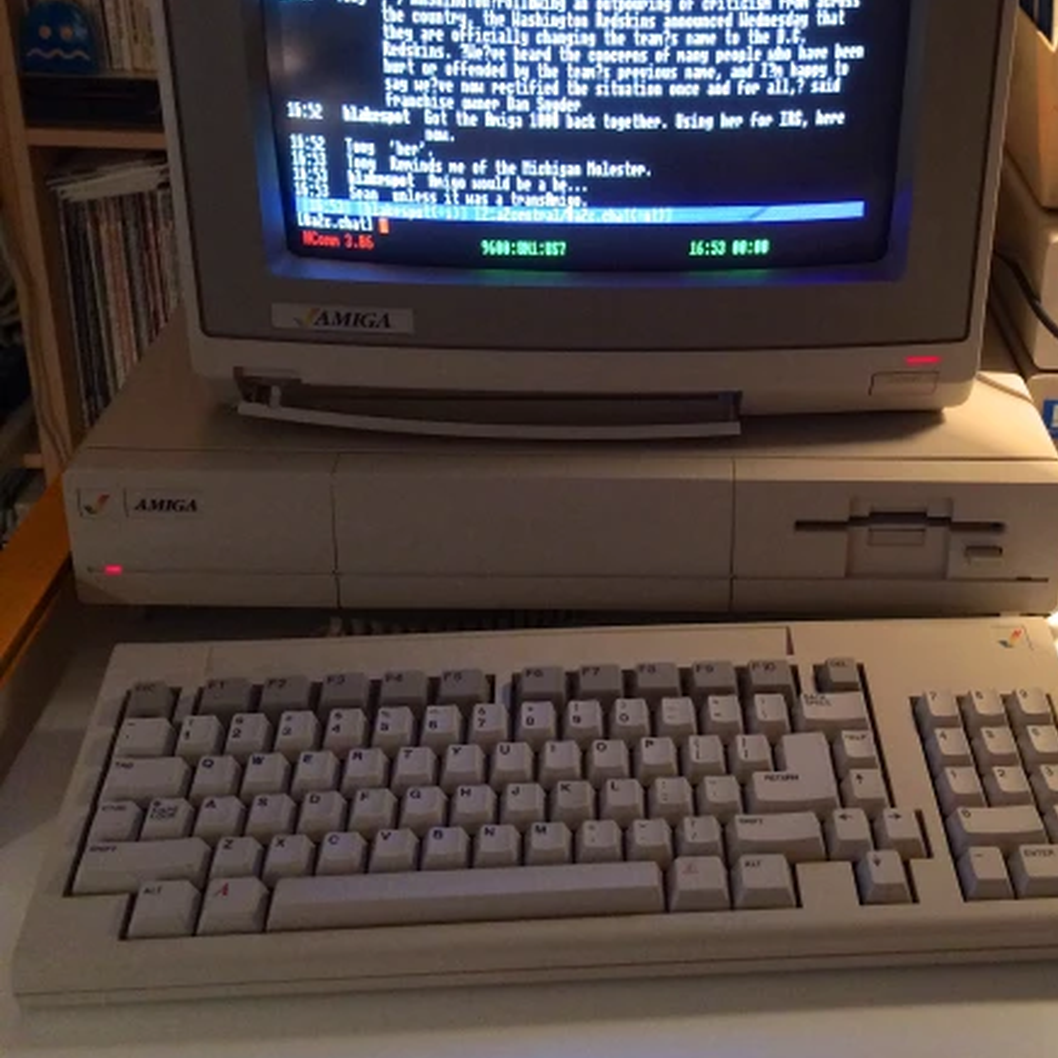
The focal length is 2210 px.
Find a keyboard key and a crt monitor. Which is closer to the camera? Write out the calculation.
Keyboard key: pixel (471, 899), depth ≈ 86.7 cm
Crt monitor: pixel (578, 35), depth ≈ 97.7 cm
Compare the depths: 86.7 < 97.7
Closer: keyboard key
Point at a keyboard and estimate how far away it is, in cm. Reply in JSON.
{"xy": [576, 814], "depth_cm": 90.0}
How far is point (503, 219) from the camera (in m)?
1.012
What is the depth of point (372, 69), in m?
0.987
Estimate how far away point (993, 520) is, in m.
1.014
